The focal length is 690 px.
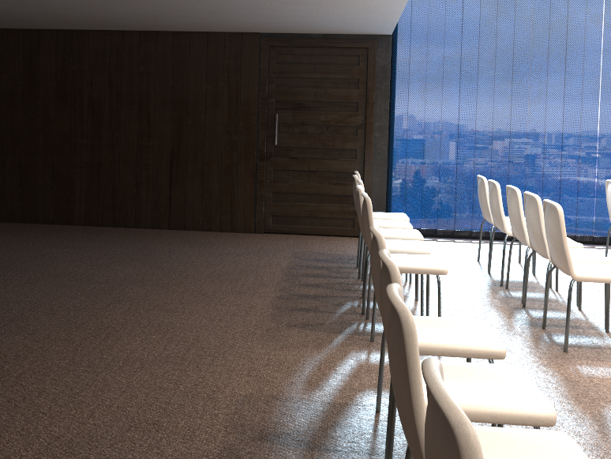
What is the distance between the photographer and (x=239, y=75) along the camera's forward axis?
828 cm

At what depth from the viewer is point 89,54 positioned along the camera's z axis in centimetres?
834

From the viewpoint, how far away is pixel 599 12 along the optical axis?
8.18 meters

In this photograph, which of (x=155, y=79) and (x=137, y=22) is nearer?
(x=137, y=22)

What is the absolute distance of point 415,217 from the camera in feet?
28.4

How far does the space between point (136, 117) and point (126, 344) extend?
4.85 meters

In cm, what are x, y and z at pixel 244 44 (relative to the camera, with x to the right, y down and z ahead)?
(-74, -224, 821)

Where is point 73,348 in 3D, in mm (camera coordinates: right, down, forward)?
(-1340, 684, 4045)

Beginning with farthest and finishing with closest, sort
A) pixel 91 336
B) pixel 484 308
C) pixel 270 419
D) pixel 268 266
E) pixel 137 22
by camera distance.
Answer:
pixel 137 22, pixel 268 266, pixel 484 308, pixel 91 336, pixel 270 419

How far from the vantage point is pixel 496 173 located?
8.50 metres

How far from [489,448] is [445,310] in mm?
3309

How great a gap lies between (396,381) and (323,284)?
4.16m

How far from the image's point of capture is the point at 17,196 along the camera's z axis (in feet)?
28.4

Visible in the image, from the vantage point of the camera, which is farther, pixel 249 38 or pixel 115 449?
pixel 249 38

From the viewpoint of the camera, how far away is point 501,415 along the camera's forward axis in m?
2.21

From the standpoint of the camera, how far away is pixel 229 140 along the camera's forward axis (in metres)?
8.39

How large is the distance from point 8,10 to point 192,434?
570cm

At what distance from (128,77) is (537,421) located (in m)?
7.23

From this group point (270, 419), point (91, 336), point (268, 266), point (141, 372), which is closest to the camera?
point (270, 419)

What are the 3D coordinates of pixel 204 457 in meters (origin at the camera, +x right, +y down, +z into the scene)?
(-0.40, 0.89, 2.84)

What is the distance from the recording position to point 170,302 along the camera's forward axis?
203 inches

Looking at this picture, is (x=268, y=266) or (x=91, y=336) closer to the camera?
(x=91, y=336)

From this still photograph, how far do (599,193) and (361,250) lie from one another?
12.6ft
